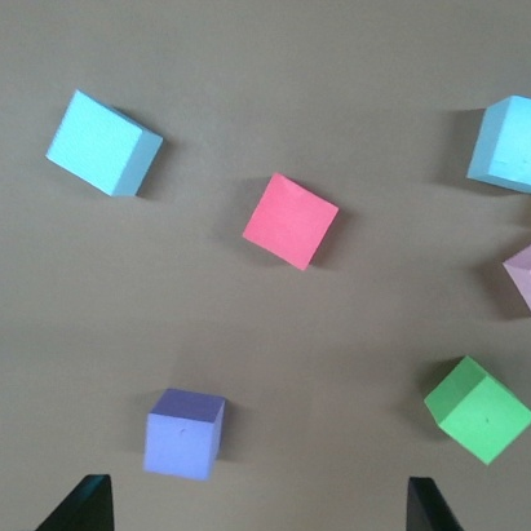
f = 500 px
Q: To drag the pink block seen at (291, 220) across to the green block seen at (472, 406), does it go up or down in the image?
A. down
B. up
A: A. down
Q: Imagine someone sliding the purple cube seen at (185, 419) over to the pink block seen at (291, 220). Right or left, in the image?
A. right
B. left
A: A. right
Q: would moving the gripper left put more distance between it and the green block seen at (472, 406)?
A. No
B. Yes
A: B. Yes
Q: If the robot picked up the purple cube seen at (185, 419), which way would it have to carry it in the image to reach the pink block seen at (291, 220), down or up?
A. up
B. down
A: A. up
